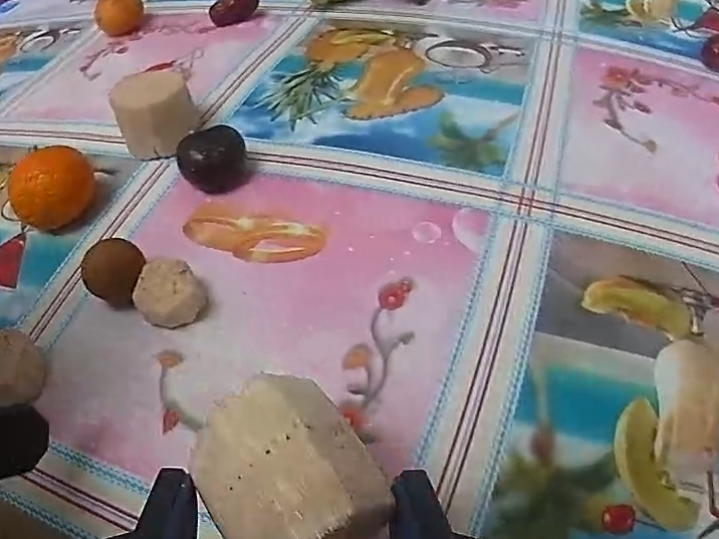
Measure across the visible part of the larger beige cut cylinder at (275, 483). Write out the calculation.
True span ≈ 3.2 cm
Edge pixels: (217, 528), (351, 427)
Apparent span = √((351 - 217)² + (528 - 427)²) = 168 px
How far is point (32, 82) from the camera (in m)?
0.335
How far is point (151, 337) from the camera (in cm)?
19.3
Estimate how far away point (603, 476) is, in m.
0.141
